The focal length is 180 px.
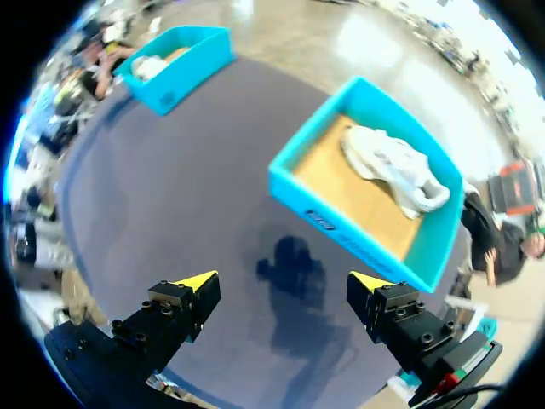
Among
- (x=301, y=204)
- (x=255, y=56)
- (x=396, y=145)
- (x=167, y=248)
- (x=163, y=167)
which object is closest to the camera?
(x=301, y=204)

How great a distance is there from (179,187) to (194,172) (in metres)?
0.050

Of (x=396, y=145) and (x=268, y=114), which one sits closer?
(x=396, y=145)

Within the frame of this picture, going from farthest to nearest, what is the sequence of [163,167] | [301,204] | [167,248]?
1. [163,167]
2. [167,248]
3. [301,204]

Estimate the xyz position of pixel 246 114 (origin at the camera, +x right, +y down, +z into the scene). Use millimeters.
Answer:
(-95, -239, 401)

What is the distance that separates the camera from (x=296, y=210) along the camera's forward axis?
1.137ft

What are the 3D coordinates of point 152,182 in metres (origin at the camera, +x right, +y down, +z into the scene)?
(-0.330, -0.067, 0.356)

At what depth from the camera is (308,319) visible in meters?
0.337

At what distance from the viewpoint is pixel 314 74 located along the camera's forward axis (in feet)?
4.531

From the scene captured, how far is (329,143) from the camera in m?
0.395

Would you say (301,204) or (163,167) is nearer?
(301,204)

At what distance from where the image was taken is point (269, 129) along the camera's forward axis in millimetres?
397

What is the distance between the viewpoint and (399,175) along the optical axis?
304 mm

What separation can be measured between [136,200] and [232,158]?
280mm

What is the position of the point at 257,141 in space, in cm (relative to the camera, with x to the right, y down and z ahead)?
(-6.1, -15.6, 39.0)

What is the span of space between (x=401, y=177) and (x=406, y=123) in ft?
0.441

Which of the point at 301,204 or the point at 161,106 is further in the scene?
the point at 161,106

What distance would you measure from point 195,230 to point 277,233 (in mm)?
176

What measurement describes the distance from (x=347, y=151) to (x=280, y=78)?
30.8 cm

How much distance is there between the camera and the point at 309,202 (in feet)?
0.836

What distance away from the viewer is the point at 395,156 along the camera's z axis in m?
0.299

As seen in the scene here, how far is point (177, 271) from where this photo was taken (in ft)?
1.082

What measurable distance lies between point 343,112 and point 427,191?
0.297 meters
